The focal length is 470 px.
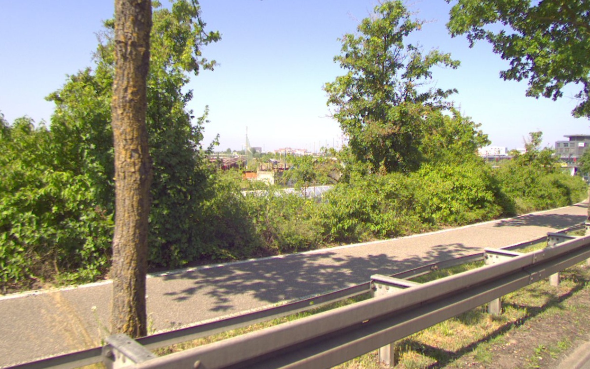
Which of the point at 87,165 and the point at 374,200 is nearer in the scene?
the point at 87,165

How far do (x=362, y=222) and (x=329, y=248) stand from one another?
2000 mm

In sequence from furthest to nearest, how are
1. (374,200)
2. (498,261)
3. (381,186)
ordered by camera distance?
1. (381,186)
2. (374,200)
3. (498,261)

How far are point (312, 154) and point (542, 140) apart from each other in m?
29.2

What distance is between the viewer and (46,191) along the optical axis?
17.2ft

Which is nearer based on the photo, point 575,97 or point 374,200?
point 374,200

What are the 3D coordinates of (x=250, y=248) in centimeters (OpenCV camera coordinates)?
(-68, 95, 727)

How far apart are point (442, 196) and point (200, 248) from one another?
25.9 ft

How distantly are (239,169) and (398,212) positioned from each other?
4.06m

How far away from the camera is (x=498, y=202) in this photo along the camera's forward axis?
15757 mm

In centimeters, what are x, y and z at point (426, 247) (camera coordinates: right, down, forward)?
(243, 112, 896)

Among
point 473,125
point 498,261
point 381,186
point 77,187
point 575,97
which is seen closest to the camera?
point 77,187

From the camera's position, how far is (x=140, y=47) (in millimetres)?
2515

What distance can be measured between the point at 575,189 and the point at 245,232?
86.9ft

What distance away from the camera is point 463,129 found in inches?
780

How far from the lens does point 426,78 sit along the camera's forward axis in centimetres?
1570

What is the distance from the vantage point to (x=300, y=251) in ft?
25.6

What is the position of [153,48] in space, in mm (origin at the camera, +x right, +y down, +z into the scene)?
(-796, -735, 2591)

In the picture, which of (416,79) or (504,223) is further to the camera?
(416,79)

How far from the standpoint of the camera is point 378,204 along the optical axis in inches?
436

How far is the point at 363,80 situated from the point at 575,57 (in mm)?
6099

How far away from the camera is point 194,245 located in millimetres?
6534

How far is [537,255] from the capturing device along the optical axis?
8.56 metres
